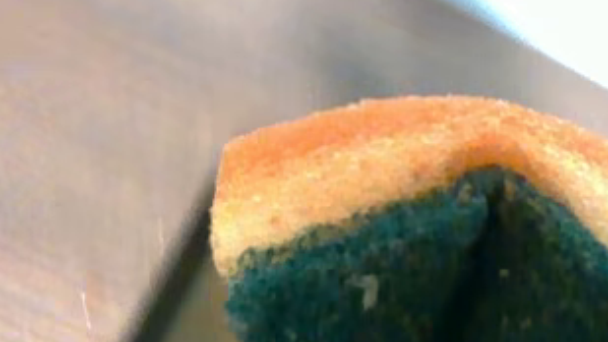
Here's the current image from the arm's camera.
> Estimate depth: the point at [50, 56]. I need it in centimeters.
Approx. 38.6 centimeters.
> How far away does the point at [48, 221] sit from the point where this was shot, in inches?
Approx. 14.0 inches.
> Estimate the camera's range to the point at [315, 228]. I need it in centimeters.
Approx. 7.1 centimeters.
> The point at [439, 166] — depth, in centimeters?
Approx. 7.0 centimeters.
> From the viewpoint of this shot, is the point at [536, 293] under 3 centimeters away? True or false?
False.
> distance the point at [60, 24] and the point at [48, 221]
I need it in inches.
Approx. 4.5 inches.
